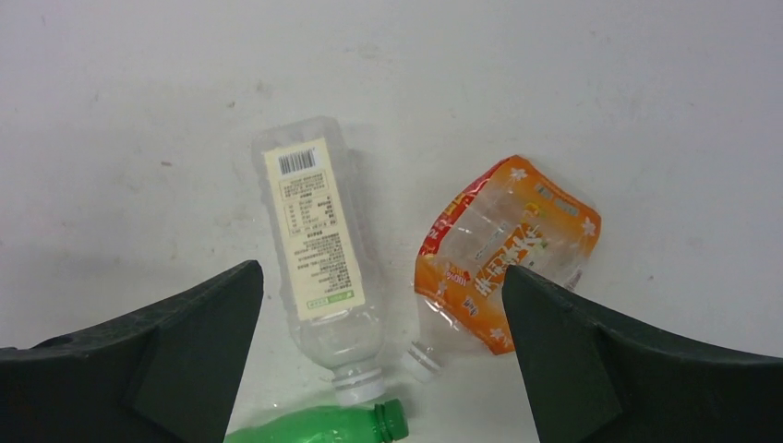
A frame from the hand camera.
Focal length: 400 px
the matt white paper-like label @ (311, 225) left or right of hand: Left.
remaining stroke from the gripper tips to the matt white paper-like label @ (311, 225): 11.4 cm.
